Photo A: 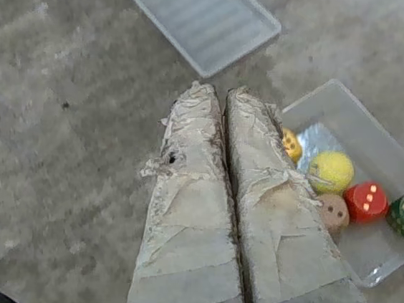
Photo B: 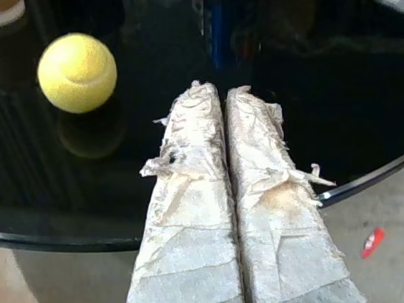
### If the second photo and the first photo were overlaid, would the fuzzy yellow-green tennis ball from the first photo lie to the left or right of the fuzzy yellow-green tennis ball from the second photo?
right

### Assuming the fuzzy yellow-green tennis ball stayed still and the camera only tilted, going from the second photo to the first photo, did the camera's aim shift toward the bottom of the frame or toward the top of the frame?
toward the top of the frame

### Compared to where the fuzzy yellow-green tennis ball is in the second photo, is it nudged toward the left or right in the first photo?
right

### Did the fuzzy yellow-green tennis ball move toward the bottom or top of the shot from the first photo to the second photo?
top

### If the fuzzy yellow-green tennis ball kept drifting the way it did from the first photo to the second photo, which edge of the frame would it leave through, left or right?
left

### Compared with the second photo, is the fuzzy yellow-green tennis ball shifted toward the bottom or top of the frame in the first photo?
bottom

